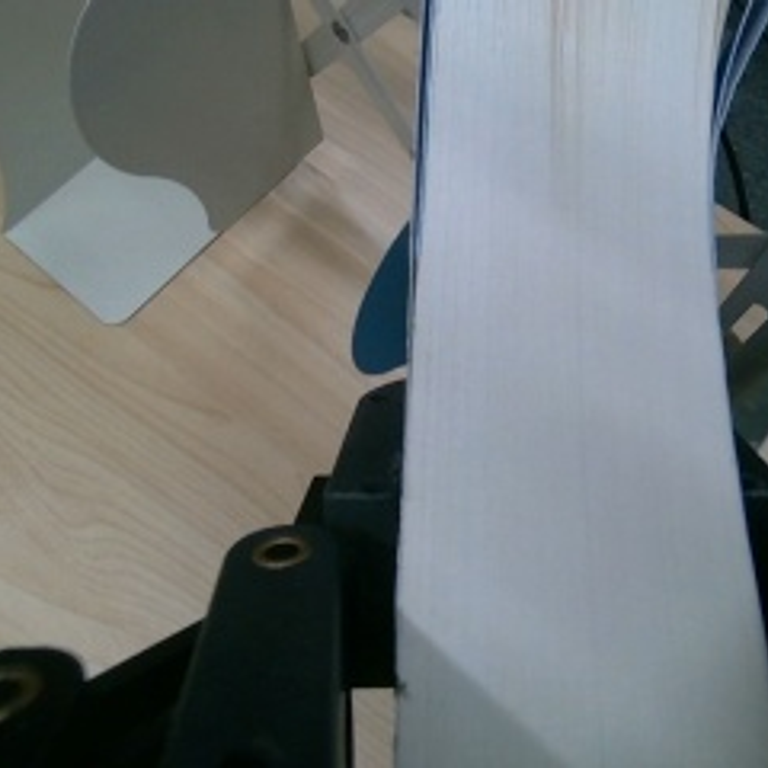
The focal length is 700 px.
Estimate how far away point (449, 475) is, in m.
0.072
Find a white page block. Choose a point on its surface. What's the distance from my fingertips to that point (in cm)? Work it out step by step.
Where the fingertips would meet: pixel (524, 424), depth ≈ 11.2 cm
White page block: pixel (568, 369), depth ≈ 7.6 cm
Forward = object depth - fingertip depth = 7.6 - 11.2 = -3.6 cm
Right of the fingertips ≈ 0.2 cm
Down from the fingertips ≈ -0.8 cm
Distance = √(forward² + right² + down²) = √((-3.6)² + 0.2² + (-0.8)²) = 3.7 cm
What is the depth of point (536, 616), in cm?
6.7
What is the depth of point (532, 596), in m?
0.068
